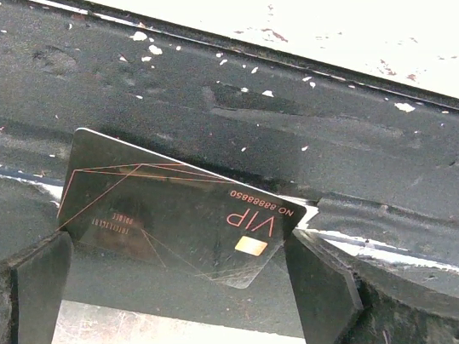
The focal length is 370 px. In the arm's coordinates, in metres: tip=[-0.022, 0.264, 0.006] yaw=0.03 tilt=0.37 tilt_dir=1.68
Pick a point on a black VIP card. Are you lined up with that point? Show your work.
Black VIP card: pixel (149, 207)
Spot straight below the gripper: (179, 237)
Error right in the picture ≈ -0.009 m
Error up in the picture ≈ 0.017 m
Picture right, in the arm's axes = (cos(yaw), sin(yaw)) = (cos(0.03), sin(0.03)) = (1.000, 0.030)
Picture up, in the arm's axes = (-sin(yaw), cos(yaw)) = (-0.030, 1.000)
Move = error right × picture right + error up × picture up = -0.009 × (1.000, 0.030) + 0.017 × (-0.030, 1.000) = (-0.010, 0.017) m
Target = tip + move = (-0.022, 0.264) + (-0.010, 0.017) = (-0.032, 0.281) m
Distance to move = √((-0.010)² + 0.017²) = 0.01972 m
Lined up (within 0.02 m)? 0.01972 < 0.02, so yes
